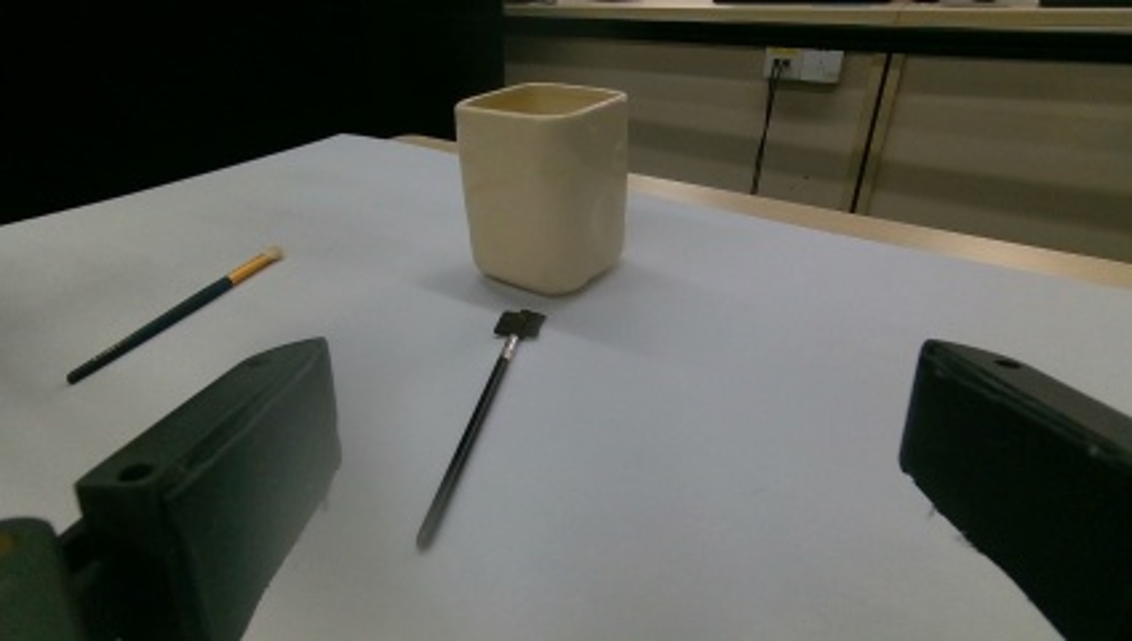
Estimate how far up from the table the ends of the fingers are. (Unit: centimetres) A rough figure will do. Around 11 centimetres
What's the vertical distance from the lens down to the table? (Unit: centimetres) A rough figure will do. Around 18 centimetres
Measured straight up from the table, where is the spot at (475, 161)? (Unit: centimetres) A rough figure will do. Around 8 centimetres
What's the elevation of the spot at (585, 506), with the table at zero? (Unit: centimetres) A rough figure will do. Around 0 centimetres
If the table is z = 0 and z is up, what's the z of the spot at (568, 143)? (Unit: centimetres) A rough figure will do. Around 10 centimetres
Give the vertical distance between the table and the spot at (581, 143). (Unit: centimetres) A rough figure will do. Around 9 centimetres
